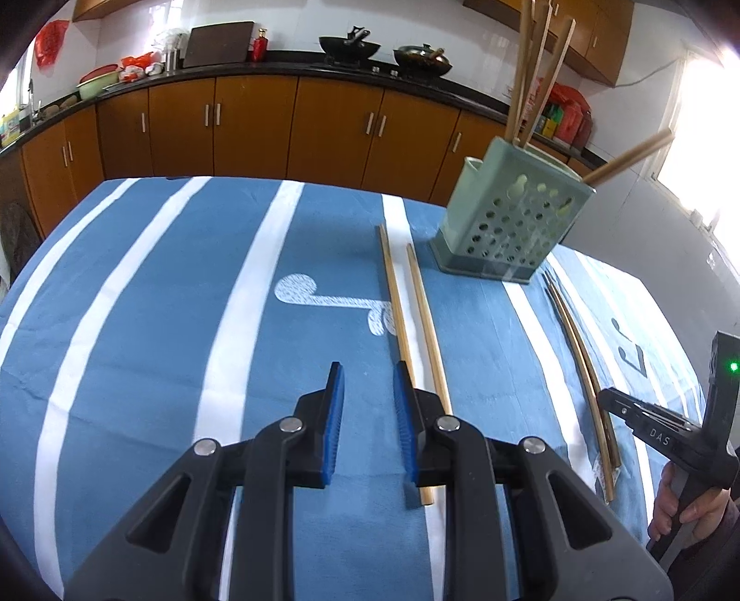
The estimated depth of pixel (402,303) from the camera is 0.24 meters.
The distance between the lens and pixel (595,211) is 1.42 meters.
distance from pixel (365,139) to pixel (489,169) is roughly 1.18 meters
